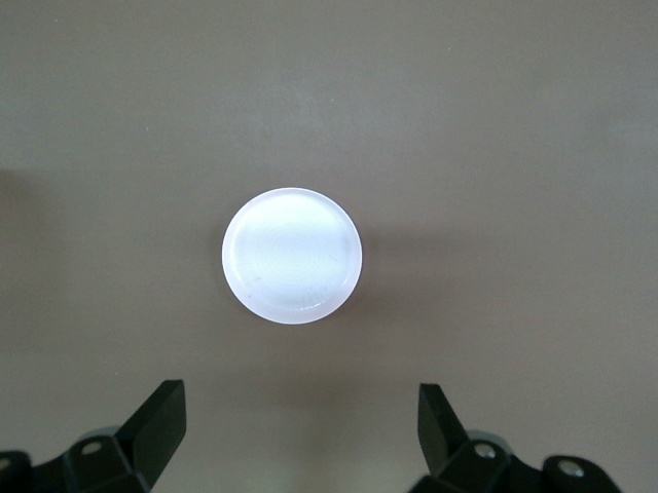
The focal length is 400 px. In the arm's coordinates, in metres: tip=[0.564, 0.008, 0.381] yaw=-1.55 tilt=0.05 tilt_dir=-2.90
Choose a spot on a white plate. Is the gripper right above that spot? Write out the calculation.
White plate: pixel (291, 249)
Spot straight below the gripper: (317, 246)
Error right in the picture: about -0.036 m
Error up in the picture: about -0.003 m
Picture right, in the arm's axes = (cos(yaw), sin(yaw)) = (cos(-1.55), sin(-1.55)) = (0.021, -1.000)
Picture up, in the arm's axes = (-sin(yaw), cos(yaw)) = (1.000, 0.021)
Move = error right * picture right + error up * picture up = -0.036 * (0.021, -1.000) + (-0.003) * (1.000, 0.021) = (-0.004, 0.036) m
Target = tip + move = (0.564, 0.008) + (-0.004, 0.036) = (0.560, 0.044) m
Distance to move = sqrt((-0.004)^2 + 0.036^2) = 0.036 m
Lined up (within 0.02 m)? 0.036 >= 0.02, so no
